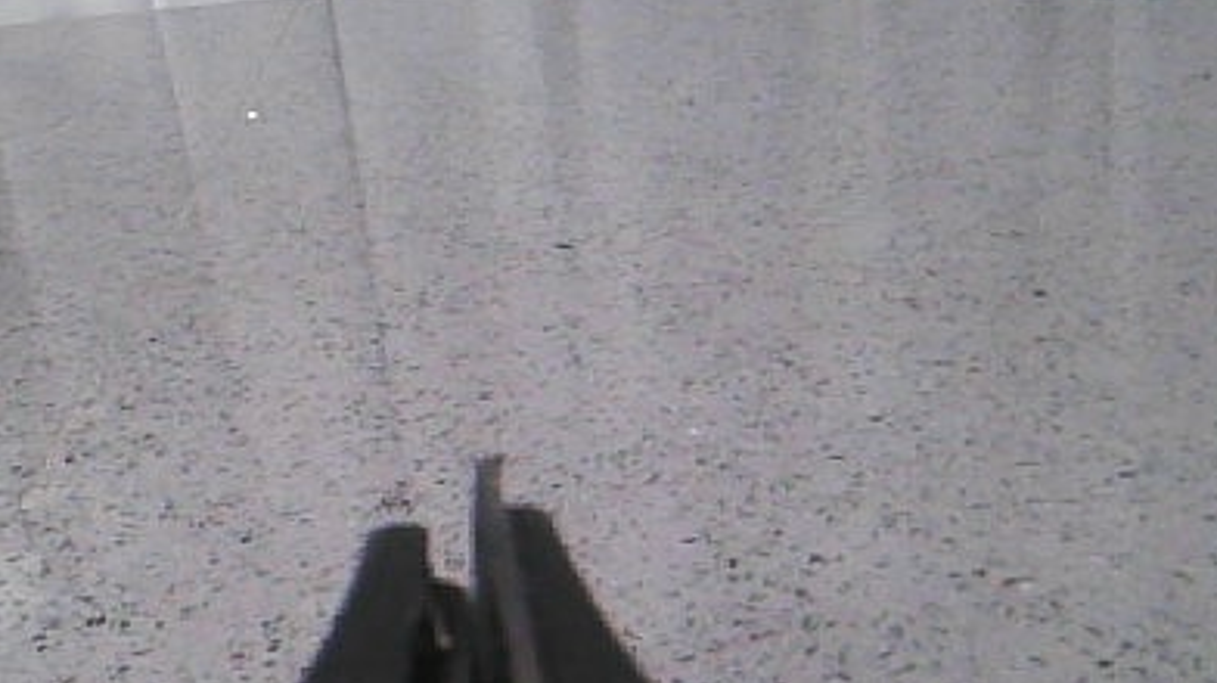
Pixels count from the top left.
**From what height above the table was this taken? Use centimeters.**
17.2

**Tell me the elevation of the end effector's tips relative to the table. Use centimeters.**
10.0

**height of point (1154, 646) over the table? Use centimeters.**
0.0

